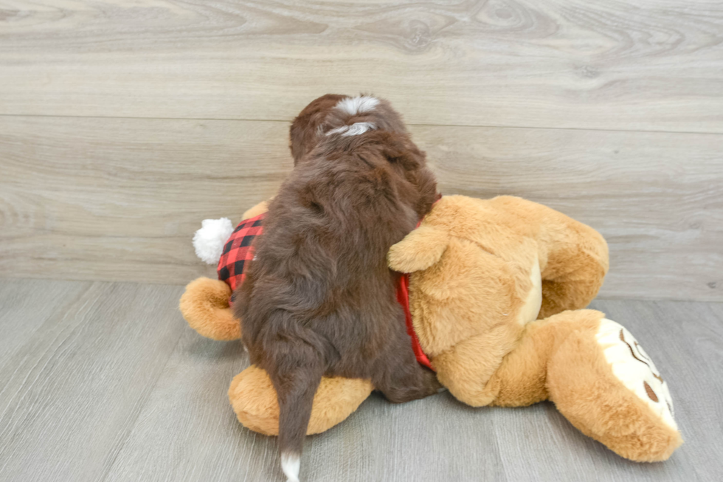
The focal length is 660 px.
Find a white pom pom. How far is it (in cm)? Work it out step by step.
Pixel: (212, 238)
Edges: (201, 259), (223, 218)
Size in the image = sqrt((223 - 201)^2 + (259 - 218)^2) = 47 px
Real size ≈ 4.3 cm
Distance from the camera = focal length * real size / size in the image = 660 * 4.3 / 47 = 60.4 cm
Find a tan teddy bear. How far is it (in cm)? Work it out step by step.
Pixel: (494, 328)
Edges: (184, 299), (649, 358)
Size in the image = sqrt((649 - 184)^2 + (358 - 299)^2) = 469 px
Real size ≈ 35.1 cm
Distance from the camera = focal length * real size / size in the image = 660 * 35.1 / 469 = 49.4 cm
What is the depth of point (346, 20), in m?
0.573
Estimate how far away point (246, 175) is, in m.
0.635
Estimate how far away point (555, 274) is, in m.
0.549
